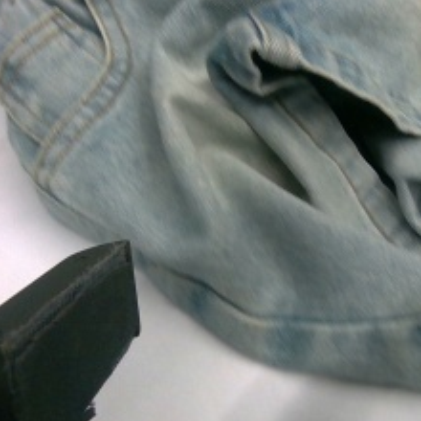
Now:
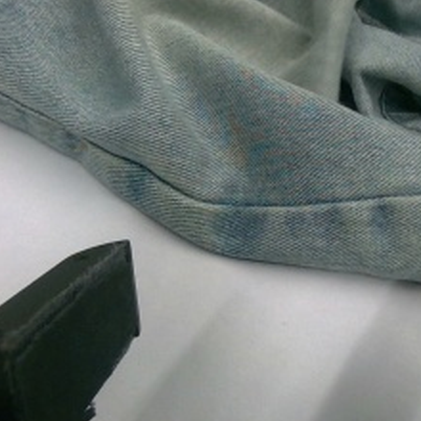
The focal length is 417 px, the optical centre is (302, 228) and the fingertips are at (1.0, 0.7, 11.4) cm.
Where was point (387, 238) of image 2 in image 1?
out of view
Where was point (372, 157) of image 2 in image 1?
[408, 281]
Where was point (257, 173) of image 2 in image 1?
[305, 291]
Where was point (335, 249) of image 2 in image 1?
[377, 364]
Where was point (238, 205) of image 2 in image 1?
[288, 321]
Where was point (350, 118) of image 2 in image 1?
[386, 248]
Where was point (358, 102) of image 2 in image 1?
[403, 205]
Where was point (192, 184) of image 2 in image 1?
[248, 302]
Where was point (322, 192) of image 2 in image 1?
[364, 311]
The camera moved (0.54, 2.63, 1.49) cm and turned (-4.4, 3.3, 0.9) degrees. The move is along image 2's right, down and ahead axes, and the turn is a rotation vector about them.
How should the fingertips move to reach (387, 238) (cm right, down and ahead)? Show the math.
Same point in image 1: out of view, so can't triangulate
Depth by eye ≈ 13.4 cm
Right of the camera = (x - centre x) * depth / focal length = (387 - 302) * 13.4 / 417 = 2.7 cm
Down from the camera = (y - centre y) * depth / focal length = (238 - 228) * 13.4 / 417 = 0.3 cm
From the fingertips = (right, down, depth) - fingertips = (2.7, 0.3, 13.4) - (1.0, 0.7, 11.4) = (1.7, -0.4, 2.0) cm
Between the fingers? no
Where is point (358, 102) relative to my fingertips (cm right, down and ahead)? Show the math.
Same point in image 1: (403, 205)
Lens distortion: small
Without the rotation = (403, 205) rotated by (4.4, -3.3, -0.9) degrees = (378, 172)
Disparity in y = 172 - 102 = 70 px
Pixels from centre = 172 - 228 = -56 px
Depth = (focal length * move down - pixels from centre * move ahead) / disparity = (417 * 2.63 - (-56) * 1.49) / 70 = (1096.71 - (-83.44)) / 70 = 1180.15 / 70 = 16.9 cm
Right of the camera = (x - centre x) * depth / focal length = (358 - 302) * 16.9 / 417 = 2.3 cm
Down from the camera = (y - centre y) * depth / focal length = (102 - 228) * 16.9 / 417 = -5.1 cm
From the fingertips = (right, down, depth) - fingertips = (2.3, -5.1, 16.9) - (1.0, 0.7, 11.4) = (1.3, -5.8, 5.5) cm
Between the fingers? no
